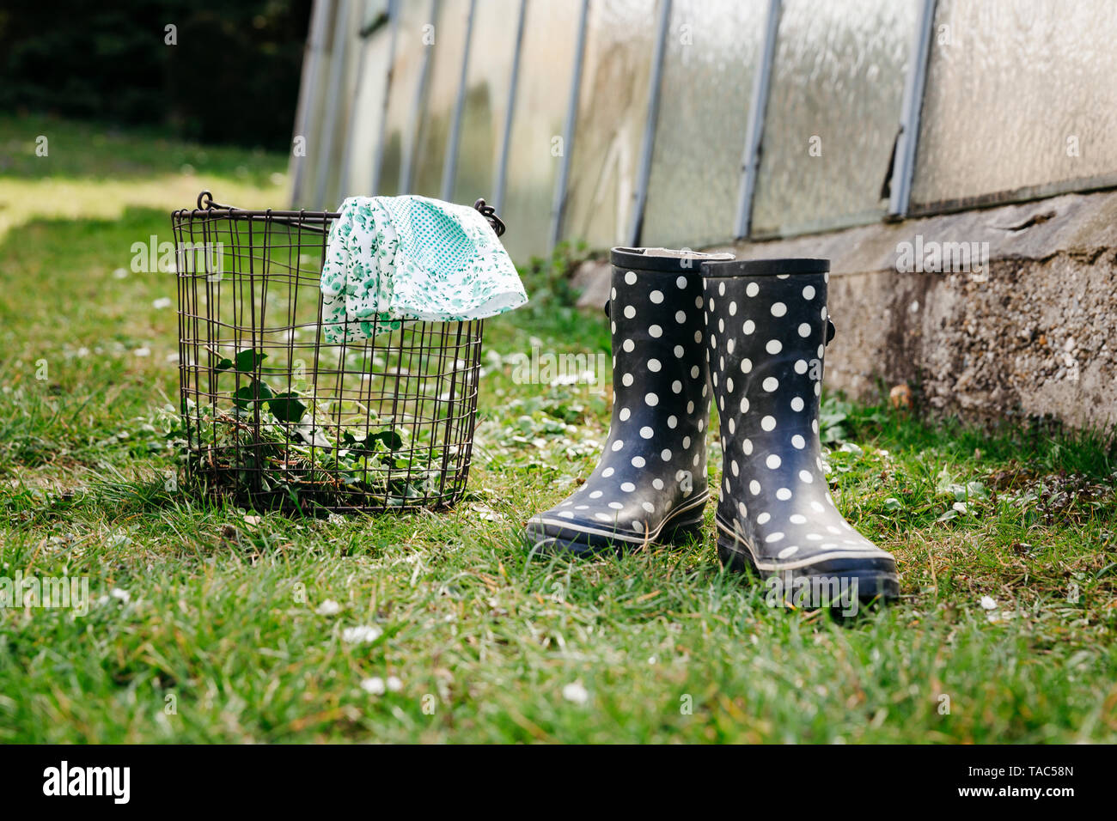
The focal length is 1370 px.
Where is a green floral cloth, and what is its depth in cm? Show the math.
Pixel: (412, 266)
Endpoints: (322, 270), (509, 262)
Size in pixels = √((509 − 322)² + (270 − 262)²) = 187 px
Actual size ≈ 18.3 cm
Distance = focal length × actual size ÷ size in pixels = 1370 × 18.3 ÷ 187 = 134.1 cm
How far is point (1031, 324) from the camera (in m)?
1.590
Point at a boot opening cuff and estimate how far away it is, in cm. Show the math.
Pixel: (764, 267)
Endpoints: (702, 270), (829, 264)
Size in pixels = √((829 − 702)² + (270 − 264)²) = 127 px
Actual size ≈ 11.7 cm
Distance = focal length × actual size ÷ size in pixels = 1370 × 11.7 ÷ 127 = 126.2 cm
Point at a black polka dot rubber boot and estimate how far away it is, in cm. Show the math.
Pixel: (780, 430)
Endpoints: (749, 263), (810, 587)
Size in pixels = √((810 − 749)² + (587 − 263)²) = 330 px
Actual size ≈ 30.4 cm
Distance = focal length × actual size ÷ size in pixels = 1370 × 30.4 ÷ 330 = 126.2 cm
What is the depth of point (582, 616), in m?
1.148
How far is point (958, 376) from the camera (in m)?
1.695
